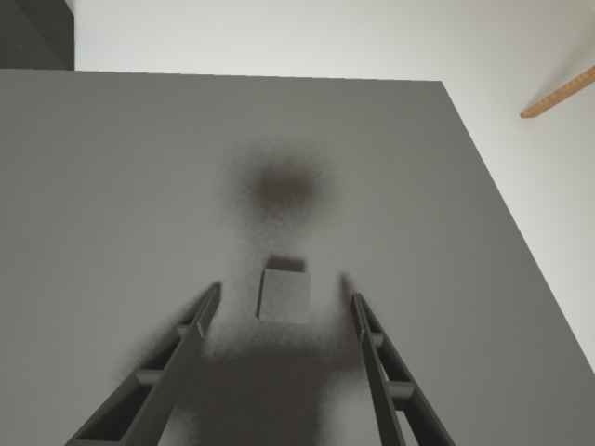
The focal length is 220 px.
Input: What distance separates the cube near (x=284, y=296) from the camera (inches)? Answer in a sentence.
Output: The cube near (x=284, y=296) is at a depth of 4.6 in.
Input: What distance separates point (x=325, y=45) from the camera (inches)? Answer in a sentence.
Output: Point (x=325, y=45) is at a depth of 50.6 in.
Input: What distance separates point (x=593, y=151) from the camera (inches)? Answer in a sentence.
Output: Point (x=593, y=151) is at a depth of 64.6 in.
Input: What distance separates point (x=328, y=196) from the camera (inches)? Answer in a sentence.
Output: Point (x=328, y=196) is at a depth of 6.9 in.
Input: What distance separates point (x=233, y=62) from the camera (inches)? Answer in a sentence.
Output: Point (x=233, y=62) is at a depth of 42.5 in.
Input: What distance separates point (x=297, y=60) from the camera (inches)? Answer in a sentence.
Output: Point (x=297, y=60) is at a depth of 46.8 in.
